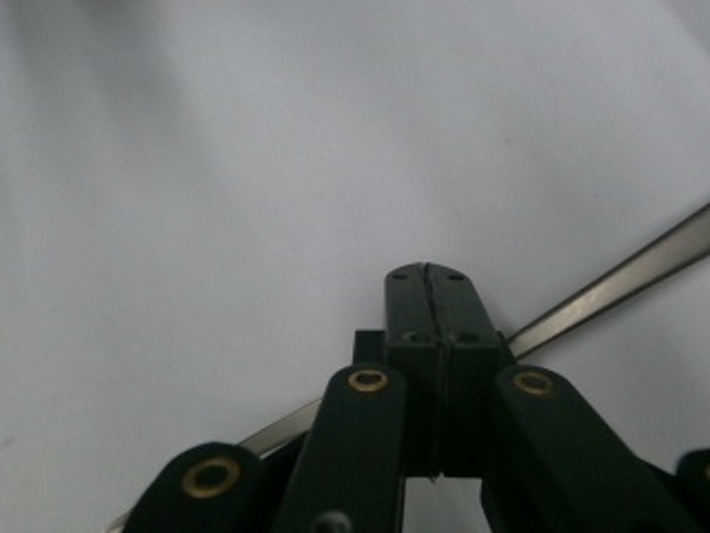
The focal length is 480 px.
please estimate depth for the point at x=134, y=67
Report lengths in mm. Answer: Maybe 140mm.
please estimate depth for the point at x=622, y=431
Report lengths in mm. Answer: Maybe 100mm.
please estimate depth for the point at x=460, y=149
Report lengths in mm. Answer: Maybe 122mm.
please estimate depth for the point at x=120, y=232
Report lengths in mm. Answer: Maybe 125mm.
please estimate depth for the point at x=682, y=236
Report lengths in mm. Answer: Maybe 107mm.
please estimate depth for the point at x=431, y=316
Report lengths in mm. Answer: Maybe 81mm.
